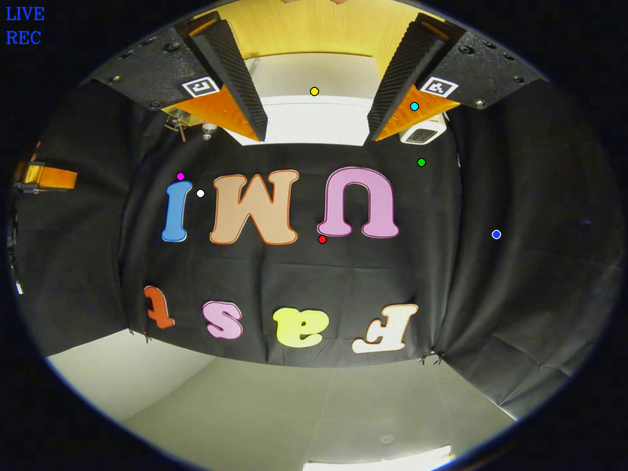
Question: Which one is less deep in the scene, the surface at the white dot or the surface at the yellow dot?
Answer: The surface at the yellow dot.

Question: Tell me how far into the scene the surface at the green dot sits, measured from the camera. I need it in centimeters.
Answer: Roughly 75.6 cm.

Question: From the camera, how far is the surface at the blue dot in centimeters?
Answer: Roughly 53.2 cm.

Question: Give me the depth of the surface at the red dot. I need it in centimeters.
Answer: Roughly 75.9 cm.

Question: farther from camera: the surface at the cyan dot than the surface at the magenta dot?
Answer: No.

